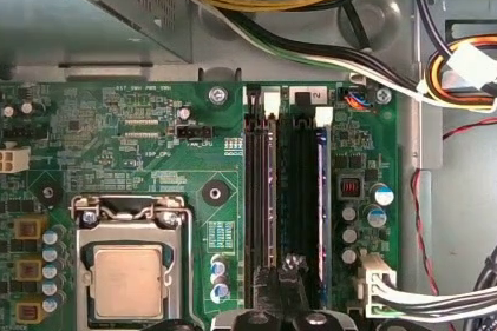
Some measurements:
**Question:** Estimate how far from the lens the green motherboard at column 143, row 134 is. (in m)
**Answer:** 0.208 m.

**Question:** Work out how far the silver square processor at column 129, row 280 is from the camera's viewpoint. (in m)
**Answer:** 0.202 m.

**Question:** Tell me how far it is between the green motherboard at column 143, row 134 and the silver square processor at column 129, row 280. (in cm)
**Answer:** 6.4 cm.

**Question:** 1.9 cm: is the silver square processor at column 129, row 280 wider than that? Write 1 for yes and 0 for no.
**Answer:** 1

